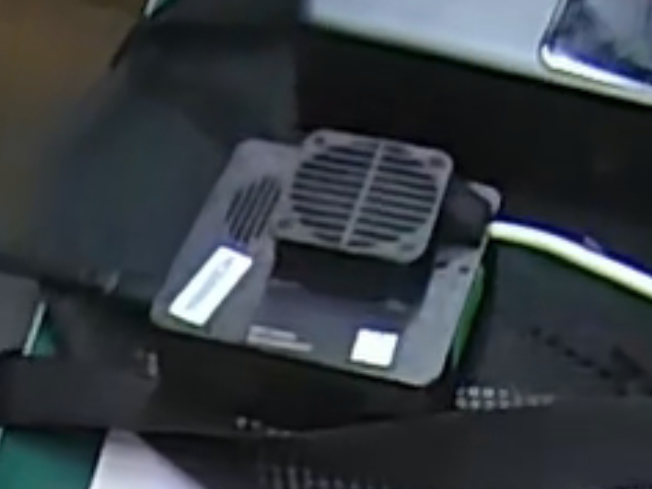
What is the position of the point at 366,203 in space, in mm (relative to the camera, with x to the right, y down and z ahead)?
(10, -11, 416)

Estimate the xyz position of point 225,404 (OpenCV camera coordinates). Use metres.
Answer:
(-0.026, 0.041, 0.409)

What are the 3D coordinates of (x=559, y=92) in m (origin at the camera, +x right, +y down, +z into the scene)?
(0.064, -0.042, 0.441)

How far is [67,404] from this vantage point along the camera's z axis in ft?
1.404

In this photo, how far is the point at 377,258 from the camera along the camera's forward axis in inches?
15.94

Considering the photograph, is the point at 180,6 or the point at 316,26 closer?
the point at 316,26

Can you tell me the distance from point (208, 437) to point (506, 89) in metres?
0.130

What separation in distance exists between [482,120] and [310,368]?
0.346 ft

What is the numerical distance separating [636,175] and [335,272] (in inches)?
4.19

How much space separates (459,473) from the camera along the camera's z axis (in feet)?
1.325

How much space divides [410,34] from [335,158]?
5.2 cm

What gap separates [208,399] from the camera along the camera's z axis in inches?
16.18

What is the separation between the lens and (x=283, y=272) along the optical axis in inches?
16.24

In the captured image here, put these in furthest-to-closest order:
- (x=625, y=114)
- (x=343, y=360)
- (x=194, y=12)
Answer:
(x=194, y=12)
(x=625, y=114)
(x=343, y=360)

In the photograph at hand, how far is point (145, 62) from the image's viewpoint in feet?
1.703

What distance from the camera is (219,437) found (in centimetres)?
40.6

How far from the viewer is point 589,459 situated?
39.9 centimetres

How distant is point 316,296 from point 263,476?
0.156 feet

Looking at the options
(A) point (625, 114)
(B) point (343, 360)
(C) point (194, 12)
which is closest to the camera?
(B) point (343, 360)

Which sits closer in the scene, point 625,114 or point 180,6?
point 625,114

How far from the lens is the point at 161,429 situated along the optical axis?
414 millimetres

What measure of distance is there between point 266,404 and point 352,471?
2.8cm
